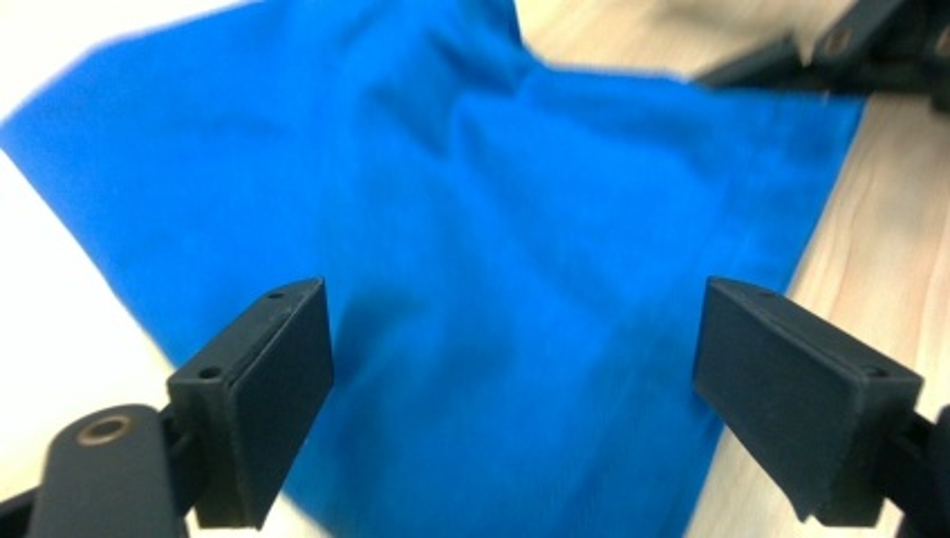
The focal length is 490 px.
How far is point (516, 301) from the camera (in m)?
0.115
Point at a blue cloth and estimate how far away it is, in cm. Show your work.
Pixel: (516, 200)
Edges: (99, 267), (792, 267)
Span in the image = 792 - 99 = 693 px
Physical span ≈ 18.2 cm
Distance from the camera = focal length · physical span / span in the image = 490 · 18.2 / 693 = 12.9 cm
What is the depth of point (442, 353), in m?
0.103
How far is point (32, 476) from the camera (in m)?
0.105
